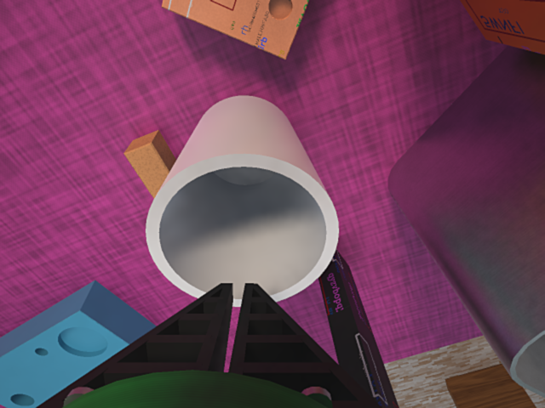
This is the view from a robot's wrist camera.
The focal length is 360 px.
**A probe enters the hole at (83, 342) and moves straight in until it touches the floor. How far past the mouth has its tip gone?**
0.4 centimeters

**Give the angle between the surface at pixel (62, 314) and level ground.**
90 degrees

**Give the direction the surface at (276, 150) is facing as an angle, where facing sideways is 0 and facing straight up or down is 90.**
4 degrees

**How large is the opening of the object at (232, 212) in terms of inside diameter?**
6.5 centimeters

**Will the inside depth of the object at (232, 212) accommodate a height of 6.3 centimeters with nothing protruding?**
yes

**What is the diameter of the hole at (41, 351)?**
0.9 centimeters

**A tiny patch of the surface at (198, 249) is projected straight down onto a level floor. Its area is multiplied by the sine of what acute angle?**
4 degrees

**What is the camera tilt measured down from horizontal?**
57 degrees

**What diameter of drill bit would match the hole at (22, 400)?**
1.8 centimeters

